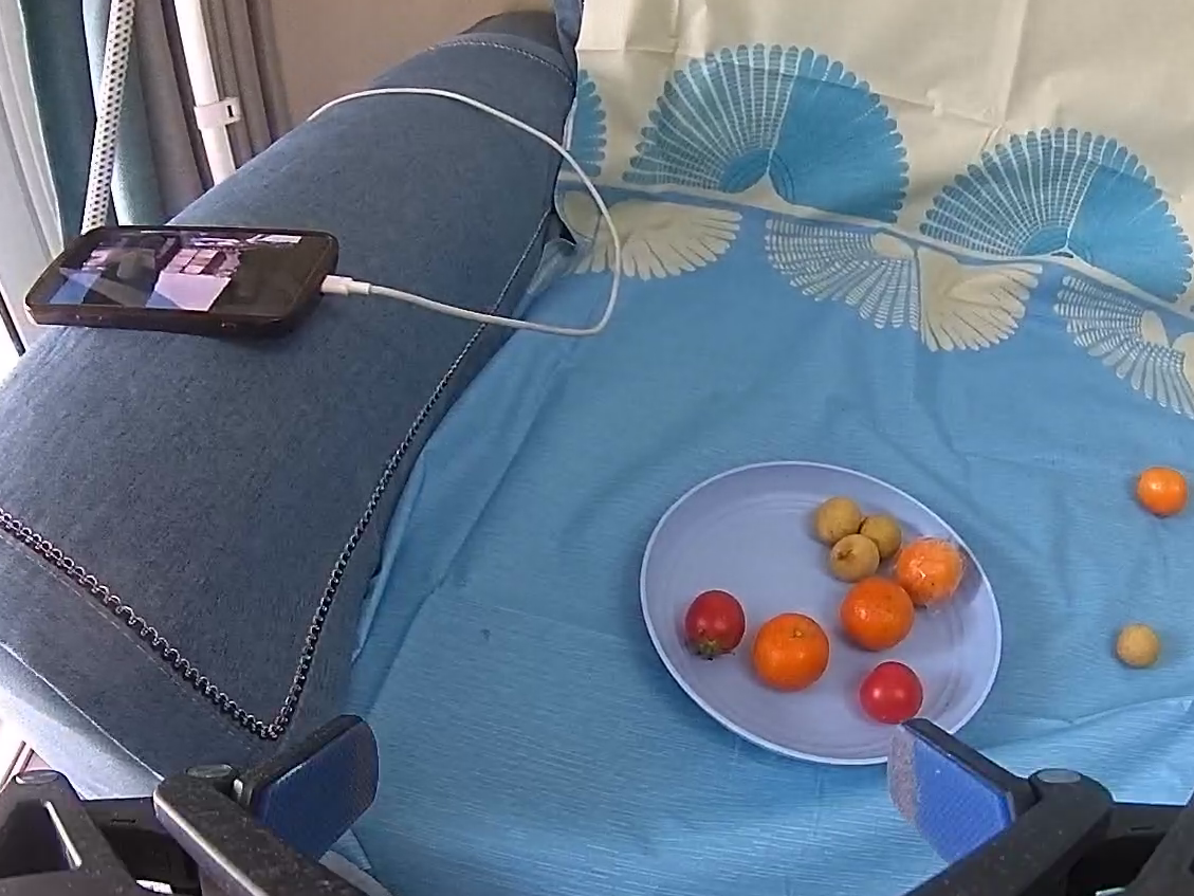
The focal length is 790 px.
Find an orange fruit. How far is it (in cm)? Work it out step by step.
Pixel: (792, 646)
Edges: (752, 651), (829, 651)
Size in the image = 829 - 752 = 77 px
Actual size ≈ 3.7 cm
Depth = focal length · actual size / size in the image = 790 · 3.7 / 77 = 38.0 cm
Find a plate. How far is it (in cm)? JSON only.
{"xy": [739, 531], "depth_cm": 43.4}
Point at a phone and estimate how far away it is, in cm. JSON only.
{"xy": [186, 278], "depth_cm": 30.7}
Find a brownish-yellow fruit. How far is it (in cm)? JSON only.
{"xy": [857, 560], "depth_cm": 41.1}
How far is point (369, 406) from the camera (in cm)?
37.6
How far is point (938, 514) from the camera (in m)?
0.462
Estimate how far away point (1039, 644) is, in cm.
40.1
